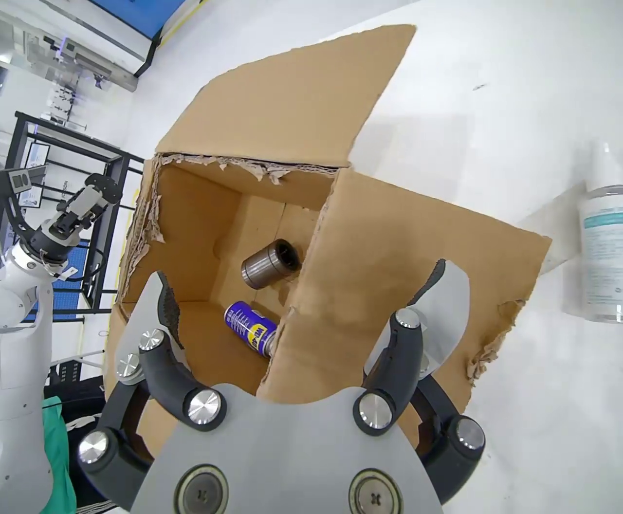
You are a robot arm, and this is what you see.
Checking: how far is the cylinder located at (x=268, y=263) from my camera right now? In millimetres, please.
About 315 mm
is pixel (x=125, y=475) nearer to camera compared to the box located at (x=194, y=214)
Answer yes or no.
Yes
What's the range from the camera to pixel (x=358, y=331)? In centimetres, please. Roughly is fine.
About 13 cm
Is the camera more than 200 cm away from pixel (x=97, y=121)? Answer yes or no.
Yes
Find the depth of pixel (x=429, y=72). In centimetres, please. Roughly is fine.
About 26 cm
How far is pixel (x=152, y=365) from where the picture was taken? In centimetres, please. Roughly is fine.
About 7 cm
